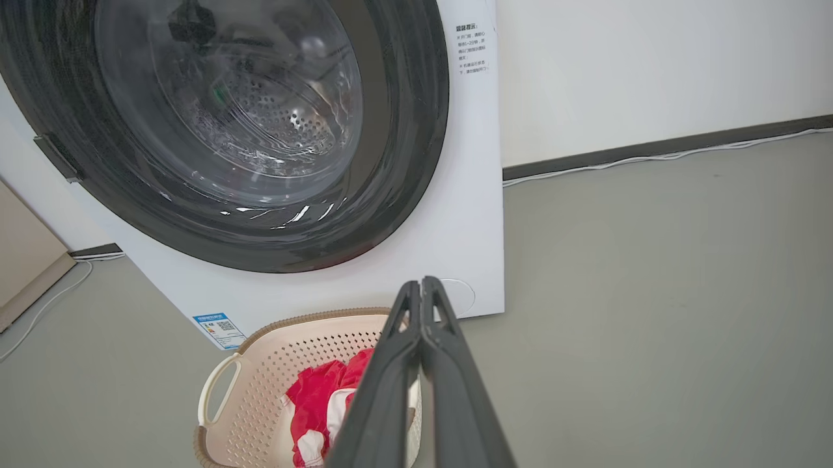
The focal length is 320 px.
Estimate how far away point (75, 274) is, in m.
1.070
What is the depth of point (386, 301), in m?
0.560
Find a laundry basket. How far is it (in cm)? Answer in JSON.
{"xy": [241, 439], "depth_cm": 44.6}
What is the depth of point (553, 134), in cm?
82.4
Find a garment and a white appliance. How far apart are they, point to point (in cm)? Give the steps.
Garment: at (319, 395), depth ~ 52.2 cm
White appliance: at (209, 259), depth ~ 47.1 cm
Offset across the image ~ 27.3 cm
Depth offset = 52.2 - 47.1 = 5.1 cm
Straight-line distance = sqrt(offset across the image**2 + depth offset**2) = sqrt(27.3**2 + 5.1**2) = 27.8 cm
